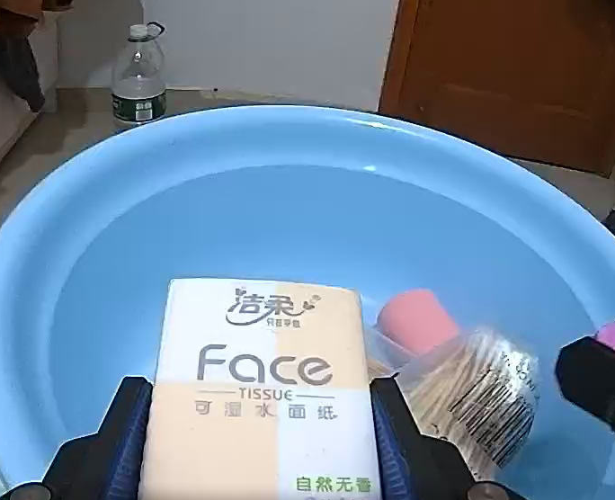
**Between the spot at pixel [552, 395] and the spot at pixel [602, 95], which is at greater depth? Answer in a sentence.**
Between the spot at pixel [552, 395] and the spot at pixel [602, 95], the object deeper in the scene is the spot at pixel [602, 95].

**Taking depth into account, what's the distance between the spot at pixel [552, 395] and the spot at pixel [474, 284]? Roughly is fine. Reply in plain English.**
Straight-line distance, the spot at pixel [552, 395] to the spot at pixel [474, 284]: 7 centimetres.

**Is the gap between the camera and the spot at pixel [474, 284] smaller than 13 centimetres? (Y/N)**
N.

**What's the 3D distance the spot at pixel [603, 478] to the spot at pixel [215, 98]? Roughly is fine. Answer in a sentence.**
The 3D distance between the spot at pixel [603, 478] and the spot at pixel [215, 98] comes to 157 centimetres.

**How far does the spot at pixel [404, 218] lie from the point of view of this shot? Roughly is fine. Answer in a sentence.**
The spot at pixel [404, 218] appears at a camera distance of 28 centimetres.

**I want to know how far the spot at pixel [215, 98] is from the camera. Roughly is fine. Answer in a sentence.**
The spot at pixel [215, 98] lies at roughly 159 centimetres from the camera.

